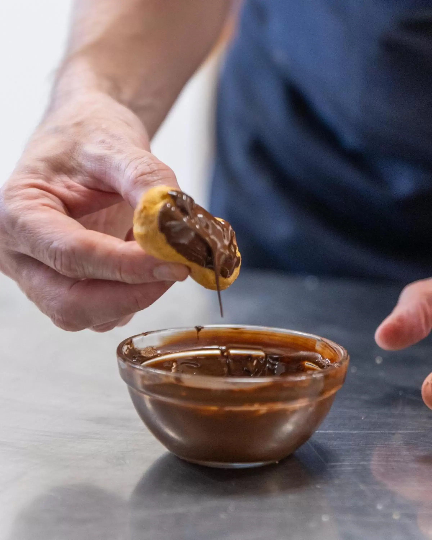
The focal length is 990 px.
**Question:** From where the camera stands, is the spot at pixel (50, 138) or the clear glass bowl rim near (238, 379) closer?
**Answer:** Closer: the clear glass bowl rim near (238, 379)

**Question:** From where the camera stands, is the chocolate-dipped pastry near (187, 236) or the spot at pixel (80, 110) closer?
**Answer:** Closer: the chocolate-dipped pastry near (187, 236)

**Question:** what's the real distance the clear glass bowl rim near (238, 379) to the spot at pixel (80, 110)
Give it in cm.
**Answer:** The distance is about 19.8 centimetres.

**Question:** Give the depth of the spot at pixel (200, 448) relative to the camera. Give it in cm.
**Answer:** Roughly 43.2 centimetres from the viewpoint.

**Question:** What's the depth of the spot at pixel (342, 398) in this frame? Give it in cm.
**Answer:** 54.5 centimetres.

